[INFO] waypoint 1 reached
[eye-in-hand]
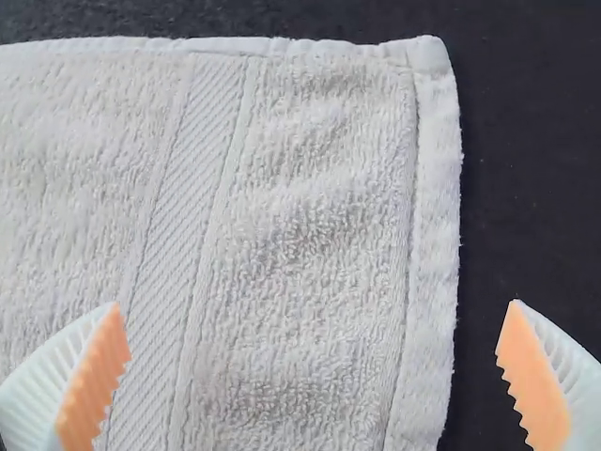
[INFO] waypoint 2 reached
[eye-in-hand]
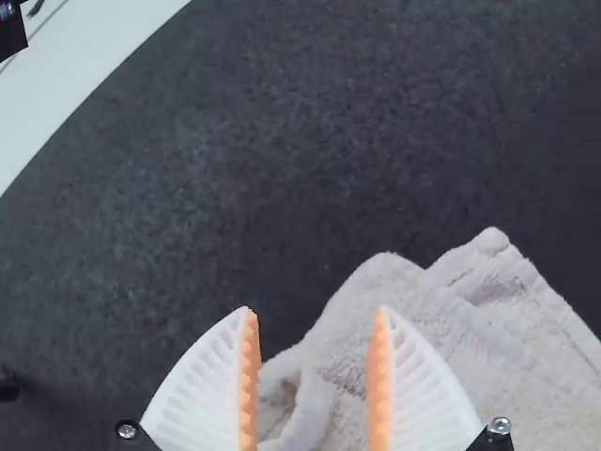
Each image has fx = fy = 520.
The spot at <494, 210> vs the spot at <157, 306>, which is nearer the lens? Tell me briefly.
It's the spot at <494, 210>.
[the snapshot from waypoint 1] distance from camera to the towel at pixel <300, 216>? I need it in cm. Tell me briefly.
Around 14.8 centimetres.
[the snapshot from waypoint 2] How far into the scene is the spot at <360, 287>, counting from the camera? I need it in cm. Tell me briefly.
Estimated at 20.8 centimetres.
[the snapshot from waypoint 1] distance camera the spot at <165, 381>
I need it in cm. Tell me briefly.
Its depth is about 13.2 centimetres.
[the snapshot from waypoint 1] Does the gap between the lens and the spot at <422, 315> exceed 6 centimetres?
yes
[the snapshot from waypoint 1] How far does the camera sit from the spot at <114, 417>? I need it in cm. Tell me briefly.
Roughly 12.8 centimetres from the viewpoint.
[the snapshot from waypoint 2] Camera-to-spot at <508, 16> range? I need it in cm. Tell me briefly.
It's roughly 27.4 centimetres from the lens.
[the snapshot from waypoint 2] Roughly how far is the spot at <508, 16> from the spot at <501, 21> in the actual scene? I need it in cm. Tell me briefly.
About 0.7 centimetres, straight-line.
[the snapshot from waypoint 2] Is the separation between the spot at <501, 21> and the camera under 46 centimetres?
yes
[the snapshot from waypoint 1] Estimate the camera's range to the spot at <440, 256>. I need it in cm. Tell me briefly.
About 14.2 centimetres from the camera.
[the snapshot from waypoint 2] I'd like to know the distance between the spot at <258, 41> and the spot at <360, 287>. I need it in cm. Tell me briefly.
It's about 20.9 centimetres.
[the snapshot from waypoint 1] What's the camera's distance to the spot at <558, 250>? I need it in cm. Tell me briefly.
14.5 centimetres, roughly.
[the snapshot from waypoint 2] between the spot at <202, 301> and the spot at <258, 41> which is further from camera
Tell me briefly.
The spot at <258, 41>.
